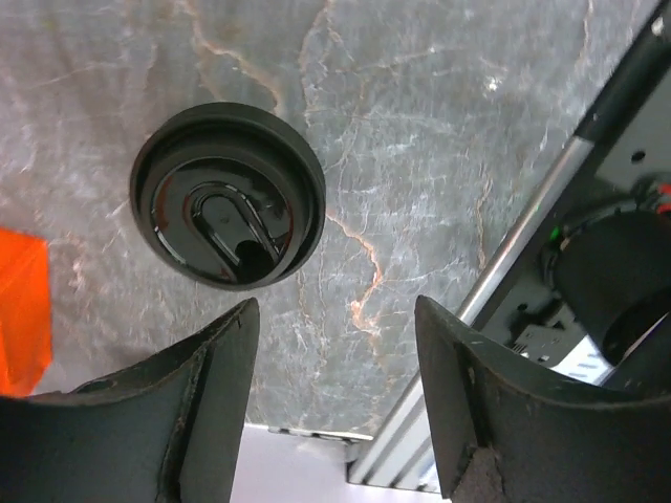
The spot at pixel (619, 71) closer than 300 millimetres to the lens? yes
How far into the scene is the spot at pixel (553, 269), counting from the camera in mm? Leave out the unit. 219
How far is the spot at pixel (553, 269) away from the spot at pixel (649, 194) in mm? Leave out the unit. 57
What distance separates the spot at pixel (649, 194) from the camera in mm? Leave out the unit. 199
Find the distance between the spot at pixel (230, 265) and the camera. Use mm. Leave out the unit. 190
camera distance: the spot at pixel (433, 390) less than the spot at pixel (231, 160)? yes
the depth at the spot at pixel (526, 369) in mm? Leave out the unit. 86
